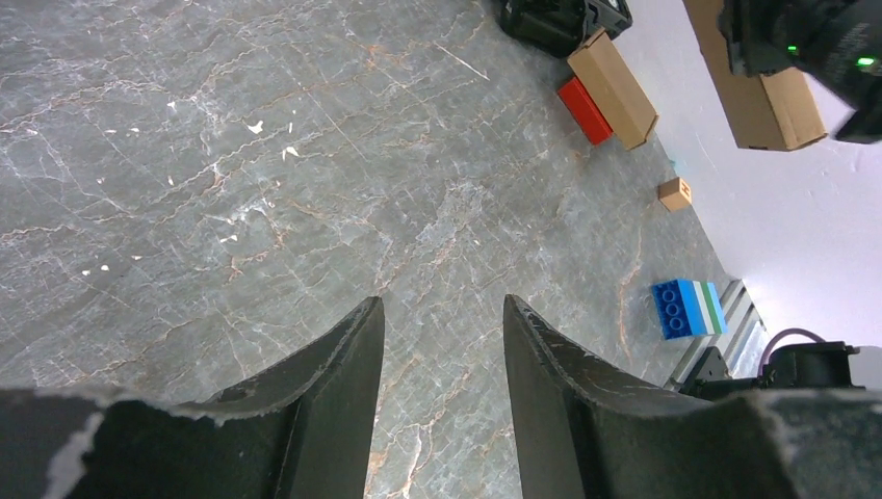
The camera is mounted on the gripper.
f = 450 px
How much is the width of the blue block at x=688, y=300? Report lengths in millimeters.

about 63 millimeters

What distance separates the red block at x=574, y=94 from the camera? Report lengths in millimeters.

about 520 millimeters

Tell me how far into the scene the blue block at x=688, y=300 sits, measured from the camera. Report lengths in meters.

about 0.498 meters

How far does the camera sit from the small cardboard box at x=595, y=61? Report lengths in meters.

about 0.498 meters

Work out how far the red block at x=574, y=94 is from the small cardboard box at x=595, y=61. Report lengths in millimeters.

about 40 millimeters

